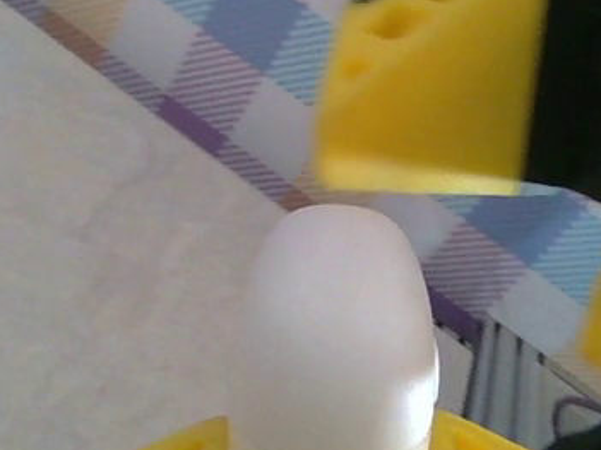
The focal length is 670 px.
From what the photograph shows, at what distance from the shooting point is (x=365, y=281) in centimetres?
6.3

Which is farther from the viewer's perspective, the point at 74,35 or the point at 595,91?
the point at 74,35

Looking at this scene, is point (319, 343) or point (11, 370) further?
point (11, 370)

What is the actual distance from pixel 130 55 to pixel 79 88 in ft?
0.412

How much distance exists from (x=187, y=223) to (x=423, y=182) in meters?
0.479

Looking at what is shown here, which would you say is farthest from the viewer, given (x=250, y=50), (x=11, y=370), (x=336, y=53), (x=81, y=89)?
(x=250, y=50)

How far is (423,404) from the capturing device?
0.063 meters

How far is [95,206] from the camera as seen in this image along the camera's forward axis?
0.549 meters

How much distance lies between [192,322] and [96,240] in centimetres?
9.8

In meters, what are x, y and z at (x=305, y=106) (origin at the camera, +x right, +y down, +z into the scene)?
(0.006, -0.128, 0.725)

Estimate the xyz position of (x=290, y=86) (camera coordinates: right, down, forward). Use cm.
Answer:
(-1.1, -14.9, 72.1)

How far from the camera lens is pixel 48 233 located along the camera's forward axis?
500mm

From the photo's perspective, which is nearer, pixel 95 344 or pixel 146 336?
pixel 95 344

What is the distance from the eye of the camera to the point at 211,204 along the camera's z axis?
2.074 feet

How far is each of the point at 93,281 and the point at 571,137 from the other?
1.306 ft

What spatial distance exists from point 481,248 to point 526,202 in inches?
2.82

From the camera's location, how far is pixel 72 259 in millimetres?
494

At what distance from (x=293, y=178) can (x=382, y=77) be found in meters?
0.652

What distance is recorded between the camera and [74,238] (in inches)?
20.05

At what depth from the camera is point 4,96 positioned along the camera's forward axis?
1.931 ft

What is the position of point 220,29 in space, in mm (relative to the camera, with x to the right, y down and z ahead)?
(-87, -211, 722)

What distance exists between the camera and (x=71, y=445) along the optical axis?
38.9cm

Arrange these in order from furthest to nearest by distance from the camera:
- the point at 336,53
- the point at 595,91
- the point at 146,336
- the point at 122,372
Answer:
the point at 146,336
the point at 122,372
the point at 595,91
the point at 336,53
